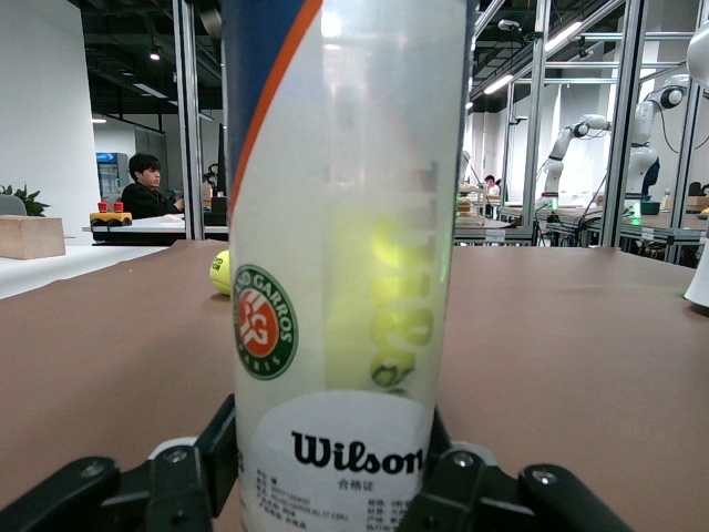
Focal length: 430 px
- Which is closer to the camera if you compare pixel column 538, row 338 and pixel column 277, row 191?
- Pixel column 277, row 191
- depth from camera for pixel column 296, row 283
(in cm)
- 10.3 centimetres
- the depth at pixel column 592, row 251? (in cm)
- 114.5 centimetres
- Quick one: pixel column 415, row 440 nearer the lens than pixel column 329, row 26?
- No
- What is the distance between the camera and pixel column 394, row 359? (in cm)
- 10.8 centimetres
